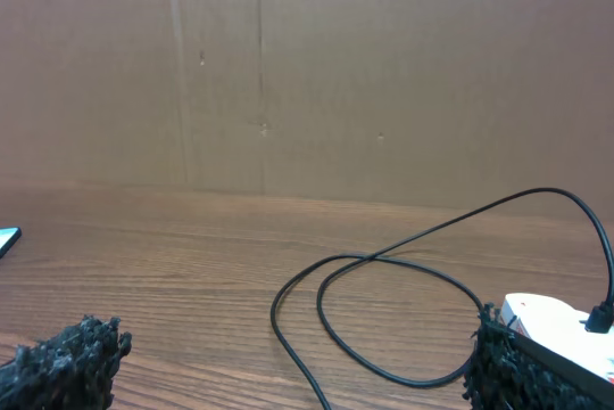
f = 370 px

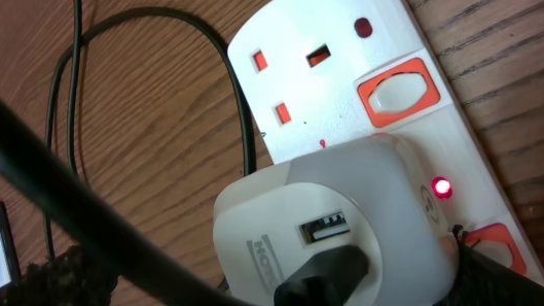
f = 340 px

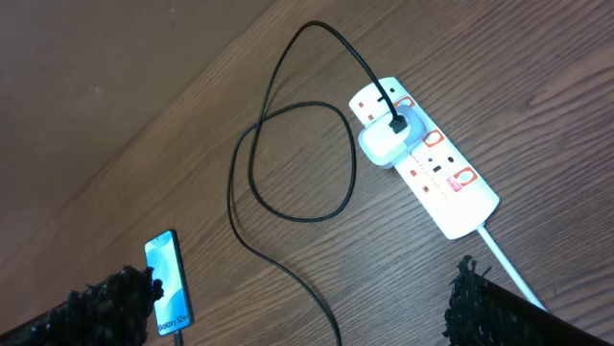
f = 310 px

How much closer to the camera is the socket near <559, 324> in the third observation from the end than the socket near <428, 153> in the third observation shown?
5.8 cm.

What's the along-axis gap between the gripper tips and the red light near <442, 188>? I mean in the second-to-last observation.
1.2 cm.

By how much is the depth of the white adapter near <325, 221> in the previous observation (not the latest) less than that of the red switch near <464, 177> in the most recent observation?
24.2 cm.

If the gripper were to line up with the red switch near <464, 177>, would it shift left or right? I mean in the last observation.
Right.

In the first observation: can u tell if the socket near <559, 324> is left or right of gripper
Right.

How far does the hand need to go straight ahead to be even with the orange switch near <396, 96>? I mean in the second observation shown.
2.7 cm.

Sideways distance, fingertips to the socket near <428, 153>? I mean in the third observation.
Right: 13.6 cm.

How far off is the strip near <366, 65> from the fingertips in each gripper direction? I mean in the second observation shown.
Right: 2.8 cm; up: 4.7 cm; forward: 3.4 cm.

